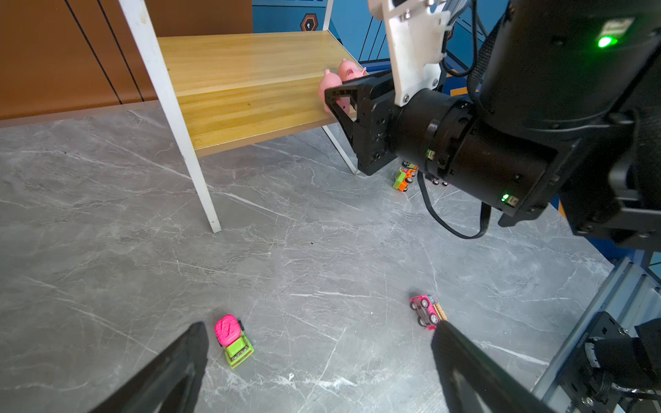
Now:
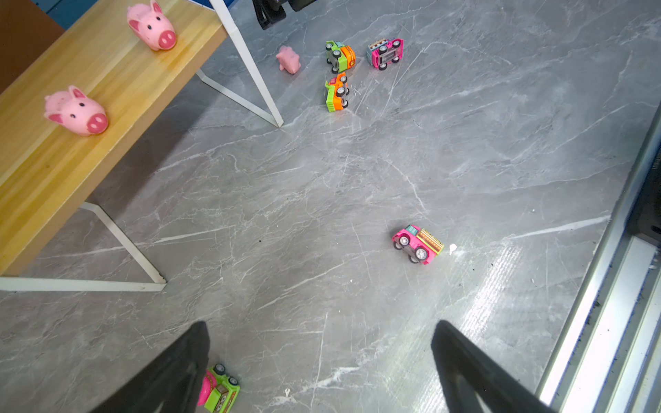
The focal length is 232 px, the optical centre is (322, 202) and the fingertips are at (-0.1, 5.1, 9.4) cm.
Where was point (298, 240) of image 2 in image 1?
[341, 260]
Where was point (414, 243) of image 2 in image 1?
[431, 309]
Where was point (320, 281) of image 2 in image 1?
[348, 300]
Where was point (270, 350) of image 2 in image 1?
[289, 333]
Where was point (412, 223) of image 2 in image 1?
[426, 296]
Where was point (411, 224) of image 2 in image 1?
[428, 295]
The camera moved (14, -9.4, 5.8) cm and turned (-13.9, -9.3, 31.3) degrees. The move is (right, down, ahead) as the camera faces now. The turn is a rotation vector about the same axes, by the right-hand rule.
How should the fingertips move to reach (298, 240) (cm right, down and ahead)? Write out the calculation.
In image 1: (341, 260)
Lens distortion: small
With the camera's turn undone = (341, 260) rotated by (13.9, 9.3, -31.3) degrees = (390, 178)
Parallax in x = 390 - 298 = 92 px
Pixels from centre = 390 - 322 = 68 px
Depth = (focal length * move right - pixels from centre * move ahead) / parallax = (232 * 14 - 68 * 5.8) / 92 = (3248 - 394.4) / 92 = 2853.6 / 92 = 31.0 cm
Right of the camera ~ -3.2 cm
Down from the camera ~ 4.8 cm
Offset = (right, down, depth) - fingertips = (-3.2, 4.8, 31.0) - (-0.1, 5.1, 9.4) = (-3.1, -0.3, 21.6) cm
Between the fingers? no
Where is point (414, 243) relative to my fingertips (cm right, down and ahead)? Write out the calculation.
In image 1: (431, 309)
Lens distortion: small
With the camera's turn undone = (431, 309) rotated by (13.9, 9.3, -31.3) degrees = (501, 172)
Parallax in x = 501 - 414 = 87 px
Pixels from centre = 501 - 322 = 179 px
Depth = (focal length * move right - pixels from centre * move ahead) / parallax = (232 * 14 - 179 * 5.8) / 87 = (3248 - 1038.2) / 87 = 2209.8 / 87 = 25.4 cm
Right of the camera ~ 10.1 cm
Down from the camera ~ 4.2 cm
Offset = (right, down, depth) - fingertips = (10.1, 4.2, 25.4) - (-0.1, 5.1, 9.4) = (10.2, -0.9, 16.0) cm
Between the fingers? no
